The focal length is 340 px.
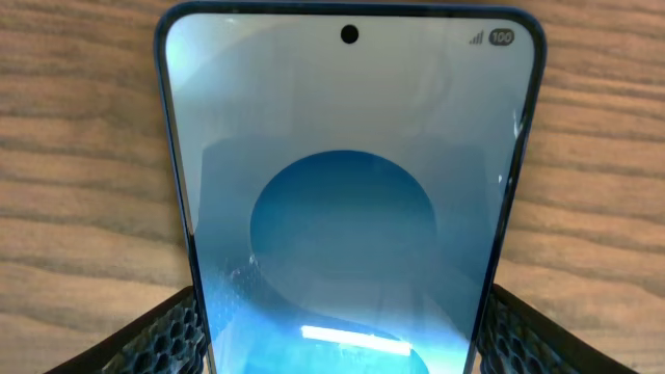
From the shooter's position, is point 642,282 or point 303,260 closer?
point 303,260

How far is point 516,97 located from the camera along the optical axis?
0.219 feet

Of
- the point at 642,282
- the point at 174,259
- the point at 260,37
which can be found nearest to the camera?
the point at 260,37

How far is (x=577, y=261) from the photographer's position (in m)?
0.12

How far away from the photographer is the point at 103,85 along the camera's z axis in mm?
97

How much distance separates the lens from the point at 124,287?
11.0 cm

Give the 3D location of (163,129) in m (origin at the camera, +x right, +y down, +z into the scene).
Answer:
(-0.052, -0.017, 0.101)

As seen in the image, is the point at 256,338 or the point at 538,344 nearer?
the point at 538,344

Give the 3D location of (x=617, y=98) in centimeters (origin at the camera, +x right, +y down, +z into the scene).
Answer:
(9.6, -3.0, 11.4)

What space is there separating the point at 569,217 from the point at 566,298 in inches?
1.29

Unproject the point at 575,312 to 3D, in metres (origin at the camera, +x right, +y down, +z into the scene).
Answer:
(0.093, 0.049, 0.130)

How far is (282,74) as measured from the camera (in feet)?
0.22

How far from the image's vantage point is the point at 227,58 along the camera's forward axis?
65 mm

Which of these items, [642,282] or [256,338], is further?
[642,282]

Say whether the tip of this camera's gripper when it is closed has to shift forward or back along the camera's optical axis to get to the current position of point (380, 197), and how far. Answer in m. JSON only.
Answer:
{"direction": "back", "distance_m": 0.020}

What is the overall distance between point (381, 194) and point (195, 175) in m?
0.04

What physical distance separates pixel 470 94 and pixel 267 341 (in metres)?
0.08

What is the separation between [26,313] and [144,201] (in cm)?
5.5

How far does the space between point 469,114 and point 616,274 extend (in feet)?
0.37

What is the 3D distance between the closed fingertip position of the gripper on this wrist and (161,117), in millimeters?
75

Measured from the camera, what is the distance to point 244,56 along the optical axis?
6.5 cm

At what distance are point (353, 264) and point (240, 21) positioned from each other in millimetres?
57

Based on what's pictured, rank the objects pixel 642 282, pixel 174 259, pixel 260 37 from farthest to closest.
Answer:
pixel 642 282 > pixel 174 259 > pixel 260 37

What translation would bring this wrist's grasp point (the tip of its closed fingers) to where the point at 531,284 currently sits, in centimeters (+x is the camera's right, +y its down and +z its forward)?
(7.4, 0.3, 3.0)

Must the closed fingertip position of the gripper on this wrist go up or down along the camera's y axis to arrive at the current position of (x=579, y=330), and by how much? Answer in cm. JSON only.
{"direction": "down", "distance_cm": 2.3}

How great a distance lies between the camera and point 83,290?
4.28 inches

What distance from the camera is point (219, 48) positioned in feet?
0.21
